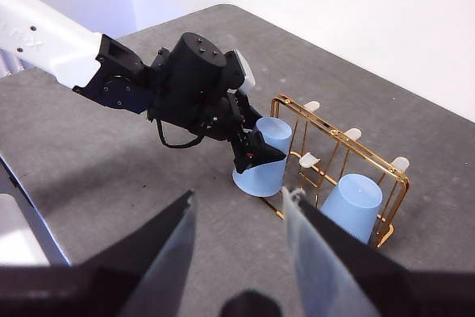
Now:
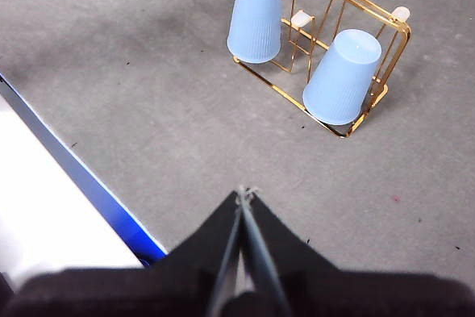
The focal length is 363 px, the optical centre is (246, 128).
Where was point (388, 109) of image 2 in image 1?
[392, 249]
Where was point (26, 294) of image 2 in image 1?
on the gripper
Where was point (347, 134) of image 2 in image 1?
hidden
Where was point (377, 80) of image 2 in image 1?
[383, 219]
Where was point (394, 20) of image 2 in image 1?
[393, 170]
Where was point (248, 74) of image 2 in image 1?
[256, 203]
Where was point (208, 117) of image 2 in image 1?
[215, 245]
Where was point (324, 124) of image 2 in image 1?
hidden
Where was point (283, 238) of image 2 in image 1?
on the gripper
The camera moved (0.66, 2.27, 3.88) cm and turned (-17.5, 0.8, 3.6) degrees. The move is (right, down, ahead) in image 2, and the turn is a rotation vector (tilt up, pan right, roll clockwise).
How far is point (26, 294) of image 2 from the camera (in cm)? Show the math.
Match in image 1: it moves with the camera, so can't triangulate
Depth by eye: about 5.3 cm
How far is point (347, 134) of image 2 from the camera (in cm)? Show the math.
Match in image 1: hidden, so can't triangulate
Depth by eye: about 52.6 cm
